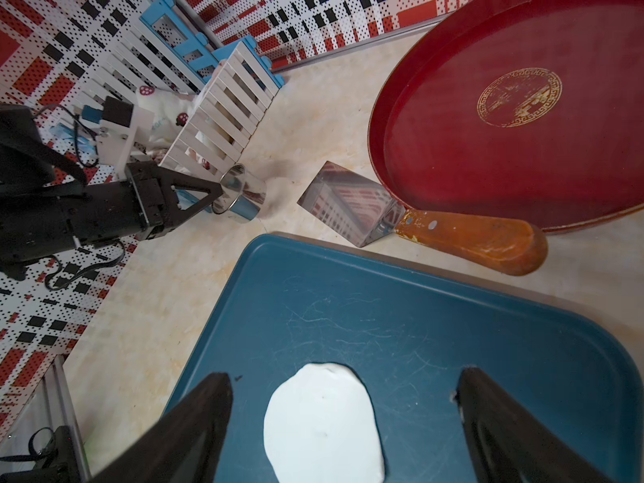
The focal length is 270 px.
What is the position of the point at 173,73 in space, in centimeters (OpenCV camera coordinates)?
(-35.3, -37.6, 66.6)

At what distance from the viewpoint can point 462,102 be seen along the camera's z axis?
28.8 centimetres

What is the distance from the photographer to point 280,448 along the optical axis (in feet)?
0.78

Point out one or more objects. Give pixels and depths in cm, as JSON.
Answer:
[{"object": "dough", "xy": [323, 423], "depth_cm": 22.5}]

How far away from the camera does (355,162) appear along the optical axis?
35.0cm

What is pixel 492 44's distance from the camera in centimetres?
30.0

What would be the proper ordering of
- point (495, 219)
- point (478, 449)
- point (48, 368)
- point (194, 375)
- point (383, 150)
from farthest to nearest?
point (48, 368)
point (194, 375)
point (383, 150)
point (495, 219)
point (478, 449)

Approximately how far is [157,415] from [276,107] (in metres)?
0.51

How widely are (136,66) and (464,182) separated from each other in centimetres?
72.5

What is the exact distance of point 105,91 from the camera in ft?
1.94

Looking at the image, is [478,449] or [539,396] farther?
[539,396]

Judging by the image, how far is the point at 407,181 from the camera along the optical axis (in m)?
0.29

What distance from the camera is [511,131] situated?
0.24m

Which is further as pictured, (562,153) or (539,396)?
(562,153)

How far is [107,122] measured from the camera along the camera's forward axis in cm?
31.3

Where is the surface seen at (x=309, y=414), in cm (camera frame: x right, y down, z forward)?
(-1.0, 13.9, 23.6)

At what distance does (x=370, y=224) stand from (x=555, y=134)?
0.588 ft

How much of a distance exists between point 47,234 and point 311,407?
0.28m
